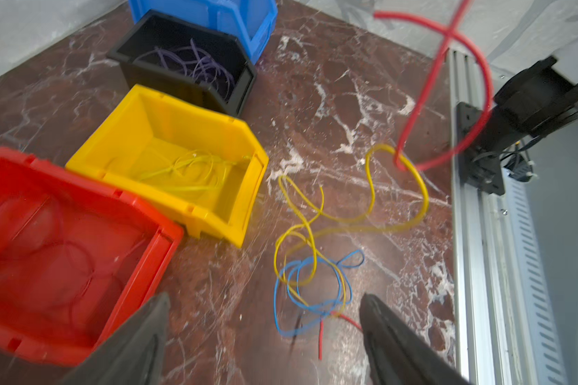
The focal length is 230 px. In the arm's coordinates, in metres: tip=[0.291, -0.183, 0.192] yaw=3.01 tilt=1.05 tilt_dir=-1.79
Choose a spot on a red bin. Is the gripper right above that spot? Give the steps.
Red bin: pixel (51, 249)
Spot straight below the gripper: (238, 325)
Error right in the picture: about -0.205 m
Error up in the picture: about 0.066 m
Picture right, in the arm's axes = (cos(yaw), sin(yaw)) = (cos(3.01), sin(3.01)) = (-0.991, 0.131)
Picture up, in the arm's axes = (-sin(yaw), cos(yaw)) = (-0.131, -0.991)
Move = error right * picture right + error up * picture up = -0.205 * (-0.991, 0.131) + 0.066 * (-0.131, -0.991) = (0.195, -0.092) m
Target = tip + move = (0.291, -0.183) + (0.195, -0.092) = (0.486, -0.275) m
Distance to move = sqrt(0.195^2 + (-0.092)^2) = 0.216 m
Lined up (within 0.02 m)? 0.216 >= 0.02, so no
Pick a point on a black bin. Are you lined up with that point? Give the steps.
Black bin: pixel (160, 31)
Spot straight below the gripper: (238, 325)
Error right in the picture: about -0.148 m
Error up in the picture: about 0.375 m
Picture right, in the arm's axes = (cos(yaw), sin(yaw)) = (cos(3.01), sin(3.01)) = (-0.991, 0.131)
Picture up, in the arm's axes = (-sin(yaw), cos(yaw)) = (-0.131, -0.991)
Move = error right * picture right + error up * picture up = -0.148 * (-0.991, 0.131) + 0.375 * (-0.131, -0.991) = (0.098, -0.391) m
Target = tip + move = (0.291, -0.183) + (0.098, -0.391) = (0.389, -0.574) m
Distance to move = sqrt(0.098^2 + (-0.391)^2) = 0.403 m
Lined up (within 0.02 m)? 0.403 >= 0.02, so no
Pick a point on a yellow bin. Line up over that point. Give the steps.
Yellow bin: pixel (170, 150)
Spot straight below the gripper: (238, 325)
Error right in the picture: about -0.109 m
Error up in the picture: about 0.201 m
Picture right, in the arm's axes = (cos(yaw), sin(yaw)) = (cos(3.01), sin(3.01)) = (-0.991, 0.131)
Picture up, in the arm's axes = (-sin(yaw), cos(yaw)) = (-0.131, -0.991)
Move = error right * picture right + error up * picture up = -0.109 * (-0.991, 0.131) + 0.201 * (-0.131, -0.991) = (0.082, -0.213) m
Target = tip + move = (0.291, -0.183) + (0.082, -0.213) = (0.373, -0.396) m
Distance to move = sqrt(0.082^2 + (-0.213)^2) = 0.228 m
Lined up already (within 0.02 m)? 0.228 >= 0.02, so no
